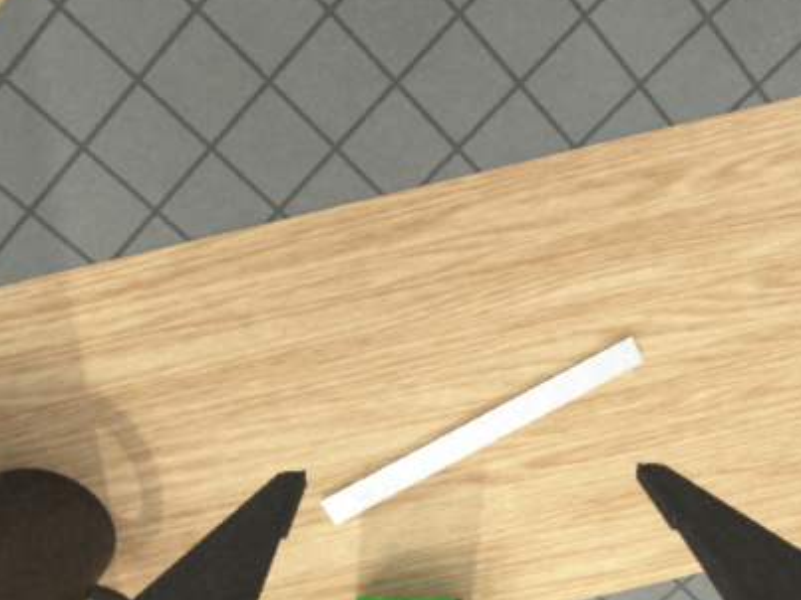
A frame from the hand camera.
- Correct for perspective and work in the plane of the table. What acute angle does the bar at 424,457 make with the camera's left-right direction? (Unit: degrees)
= 30
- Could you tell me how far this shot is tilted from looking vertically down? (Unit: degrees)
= 13
